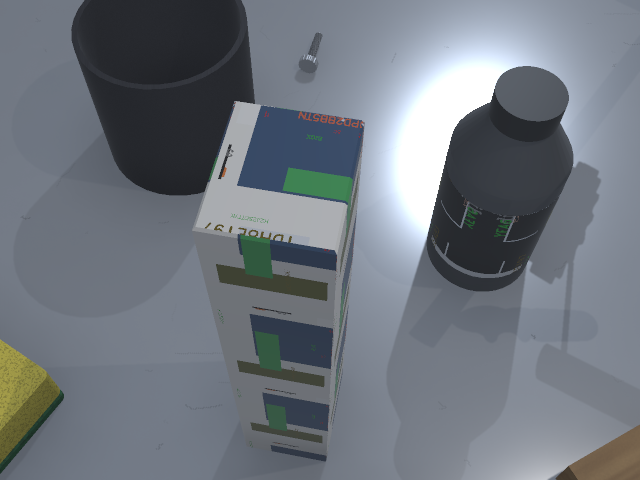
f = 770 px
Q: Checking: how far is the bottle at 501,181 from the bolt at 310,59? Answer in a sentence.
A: From the bottle at 501,181 to the bolt at 310,59 it is 18.9 centimetres.
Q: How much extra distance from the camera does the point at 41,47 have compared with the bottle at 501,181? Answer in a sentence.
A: The range offset of the point at 41,47 beyond the bottle at 501,181 is 16.5 centimetres.
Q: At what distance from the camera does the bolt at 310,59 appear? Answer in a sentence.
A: The bolt at 310,59 has a depth from the camera of 47.4 centimetres.
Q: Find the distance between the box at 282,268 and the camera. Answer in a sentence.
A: The picture puts the box at 282,268 at a depth of 20.5 centimetres.
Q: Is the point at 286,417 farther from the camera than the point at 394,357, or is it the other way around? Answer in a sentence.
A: In this photo, of the point at 286,417 and the point at 394,357, the more distant one is the point at 394,357.
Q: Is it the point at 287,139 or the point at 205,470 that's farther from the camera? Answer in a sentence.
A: When the point at 287,139 and the point at 205,470 are compared by camera distance, the farther is the point at 205,470.
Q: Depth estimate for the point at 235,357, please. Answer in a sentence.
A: The estimated depth of the point at 235,357 from the camera is 26.6 centimetres.
